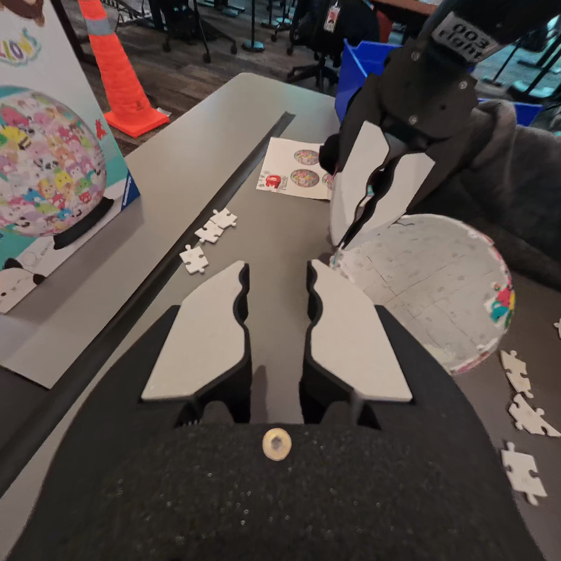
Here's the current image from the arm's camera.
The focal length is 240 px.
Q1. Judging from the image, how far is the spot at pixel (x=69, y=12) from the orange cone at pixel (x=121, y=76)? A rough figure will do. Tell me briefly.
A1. Around 234 centimetres.

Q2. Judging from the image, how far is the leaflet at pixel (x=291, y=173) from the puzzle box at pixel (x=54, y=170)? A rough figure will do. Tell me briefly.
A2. Around 29 centimetres.

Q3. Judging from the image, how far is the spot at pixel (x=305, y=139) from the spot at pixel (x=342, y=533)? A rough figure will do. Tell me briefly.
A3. Around 50 centimetres.

